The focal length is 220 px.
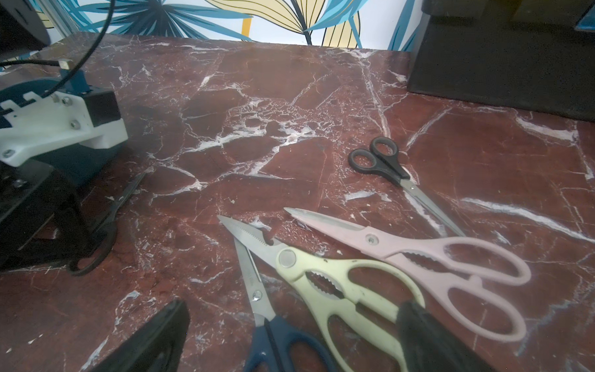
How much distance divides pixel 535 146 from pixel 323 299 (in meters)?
0.318

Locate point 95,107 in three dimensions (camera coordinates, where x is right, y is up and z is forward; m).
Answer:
(-0.171, 0.061, 0.181)

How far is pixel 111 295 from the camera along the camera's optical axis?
0.191 meters

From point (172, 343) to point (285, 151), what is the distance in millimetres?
230

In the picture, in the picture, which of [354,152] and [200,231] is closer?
[200,231]

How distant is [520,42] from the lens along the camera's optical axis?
26.5cm

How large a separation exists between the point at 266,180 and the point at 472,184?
0.231m

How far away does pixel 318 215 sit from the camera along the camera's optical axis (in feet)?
0.749

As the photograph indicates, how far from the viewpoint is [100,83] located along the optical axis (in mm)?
404

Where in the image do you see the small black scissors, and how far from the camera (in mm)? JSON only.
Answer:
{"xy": [384, 164], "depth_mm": 261}

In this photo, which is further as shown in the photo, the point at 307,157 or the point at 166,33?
the point at 166,33

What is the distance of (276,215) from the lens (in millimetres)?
235

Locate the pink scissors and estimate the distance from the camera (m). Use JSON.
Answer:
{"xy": [424, 256], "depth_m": 0.206}

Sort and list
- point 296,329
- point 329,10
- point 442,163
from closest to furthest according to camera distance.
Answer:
point 296,329
point 442,163
point 329,10

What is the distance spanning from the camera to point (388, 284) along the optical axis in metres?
0.195

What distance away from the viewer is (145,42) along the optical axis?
50.8cm

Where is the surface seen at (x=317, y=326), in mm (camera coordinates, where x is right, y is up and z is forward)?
(15, -104, 178)

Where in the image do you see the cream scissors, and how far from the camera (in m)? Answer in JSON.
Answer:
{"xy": [338, 284], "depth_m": 0.187}

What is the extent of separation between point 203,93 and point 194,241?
0.258m

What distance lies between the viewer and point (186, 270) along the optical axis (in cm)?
20.4

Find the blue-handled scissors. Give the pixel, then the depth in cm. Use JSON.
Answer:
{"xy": [270, 332], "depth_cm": 17.0}
